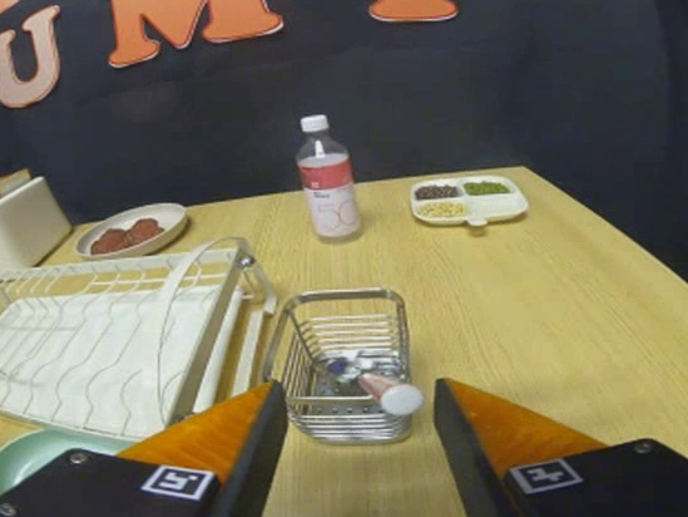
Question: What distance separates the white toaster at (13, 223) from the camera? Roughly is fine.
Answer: 52 centimetres

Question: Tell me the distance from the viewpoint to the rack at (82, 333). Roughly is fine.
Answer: 39 centimetres

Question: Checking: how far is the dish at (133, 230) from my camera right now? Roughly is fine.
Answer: 60 centimetres

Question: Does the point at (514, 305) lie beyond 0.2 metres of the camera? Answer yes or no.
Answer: Yes

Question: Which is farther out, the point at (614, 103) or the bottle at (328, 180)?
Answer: The point at (614, 103)

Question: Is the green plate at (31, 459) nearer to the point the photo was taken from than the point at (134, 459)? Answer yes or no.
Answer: No

